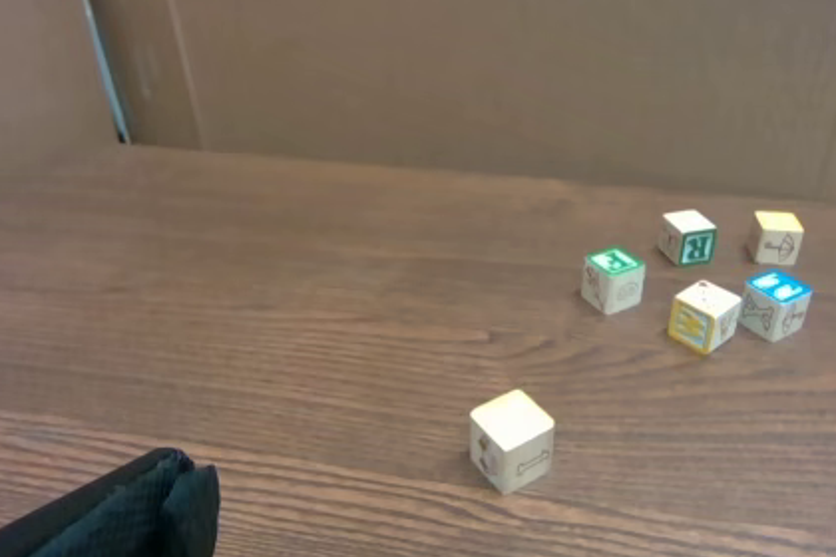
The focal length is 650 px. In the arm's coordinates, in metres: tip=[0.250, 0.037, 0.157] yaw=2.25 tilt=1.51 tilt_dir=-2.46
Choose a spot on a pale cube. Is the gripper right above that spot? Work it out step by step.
Pale cube: pixel (514, 426)
Spot straight below the gripper: below the image
Offset right in the image ~ 0.006 m
Offset up in the image ~ 0.153 m
Image right, in the arm's axes = (cos(yaw), sin(yaw)) = (cos(2.25), sin(2.25)) = (-0.628, 0.778)
Image up, in the arm's axes = (-sin(yaw), cos(yaw)) = (-0.778, -0.628)
Move = offset right * image right + offset up * image up = 0.006 * (-0.628, 0.778) + 0.153 * (-0.778, -0.628) = (-0.123, -0.091) m
Target = tip + move = (0.250, 0.037) + (-0.123, -0.091) = (0.127, -0.054) m
Distance to move = sqrt((-0.123)**2 + (-0.091)**2) = 0.153 m
Lined up (within 0.02 m)? 0.153 >= 0.02, so no
